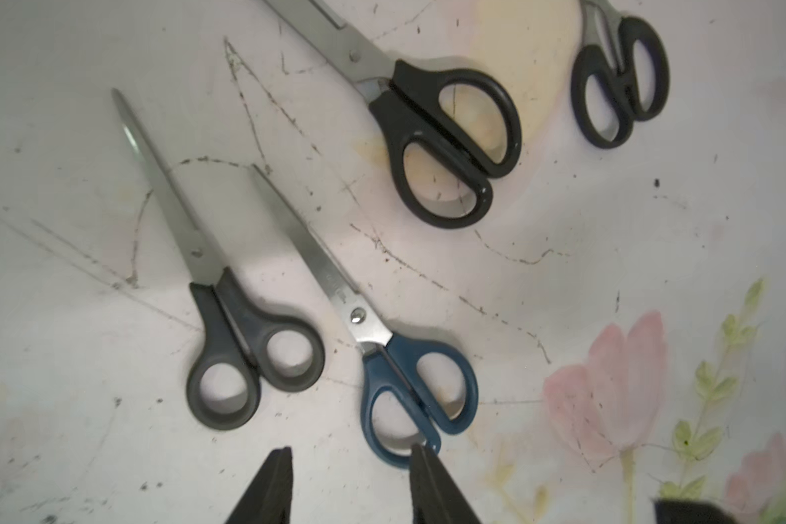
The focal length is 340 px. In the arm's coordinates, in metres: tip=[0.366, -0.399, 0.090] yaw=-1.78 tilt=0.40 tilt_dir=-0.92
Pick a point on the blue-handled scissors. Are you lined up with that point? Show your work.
Blue-handled scissors: at (392, 352)
Spot straight below the gripper: (313, 367)
Error right in the image ≈ 0.039 m
Error up in the image ≈ 0.003 m
Image right, in the arm's axes = (cos(yaw), sin(yaw)) = (cos(-1.78), sin(-1.78)) = (-0.208, -0.978)
Image up, in the arm's axes = (-sin(yaw), cos(yaw)) = (0.978, -0.208)
Move = error right × image right + error up × image up = 0.039 × (-0.208, -0.978) + 0.003 × (0.978, -0.208) = (-0.005, -0.039) m
Goal = tip + move = (0.366, -0.399) + (-0.005, -0.039) = (0.361, -0.438) m
Length of the move = √((-0.005)² + (-0.039)²) = 0.039 m
Lined up (within 0.02 m)? 0.039 ≥ 0.02, so no
